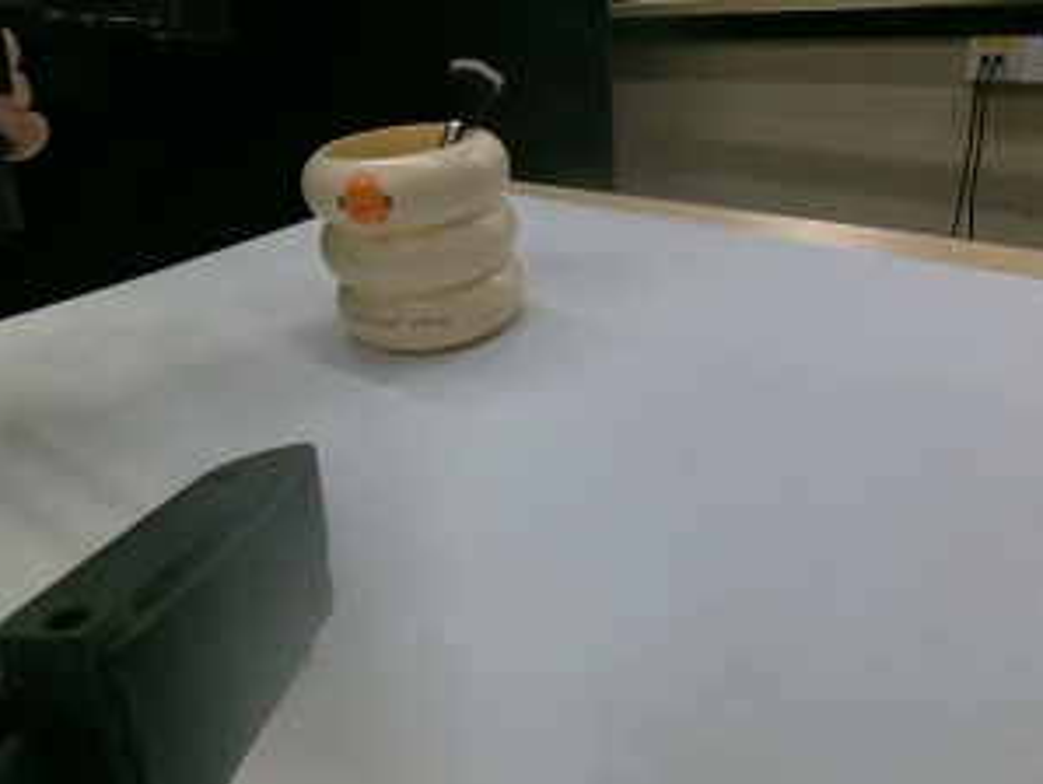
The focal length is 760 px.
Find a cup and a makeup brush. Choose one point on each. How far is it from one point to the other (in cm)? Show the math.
Cup: at (400, 190), depth ≈ 34.6 cm
Makeup brush: at (474, 78), depth ≈ 38.8 cm
Gap across the image ≈ 7.4 cm
Depth gap = 38.8 − 34.6 = 4.2 cm
Total distance = √(gap across the image² + depth gap²) = √(7.4² + 4.2²) = 8.5 cm
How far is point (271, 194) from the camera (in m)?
1.096
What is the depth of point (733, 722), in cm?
19.6
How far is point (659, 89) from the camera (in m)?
1.740
